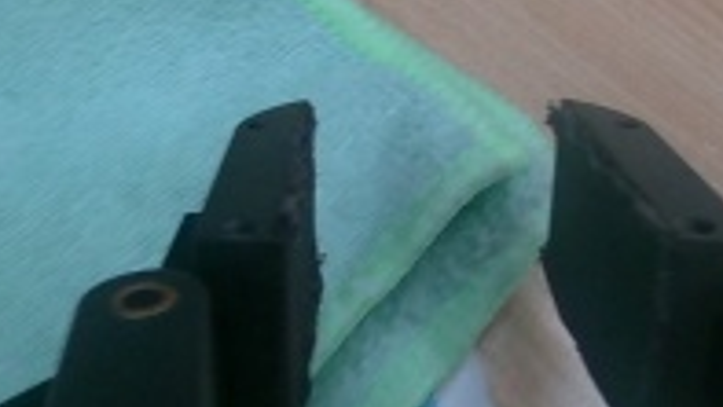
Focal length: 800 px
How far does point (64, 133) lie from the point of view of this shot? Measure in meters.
roughly 0.146m
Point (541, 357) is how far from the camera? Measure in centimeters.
roughly 13.1cm
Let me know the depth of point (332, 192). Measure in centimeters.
roughly 12.0cm
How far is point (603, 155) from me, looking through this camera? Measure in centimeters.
roughly 8.7cm
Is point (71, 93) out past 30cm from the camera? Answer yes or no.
no
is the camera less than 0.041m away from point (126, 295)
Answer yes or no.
no
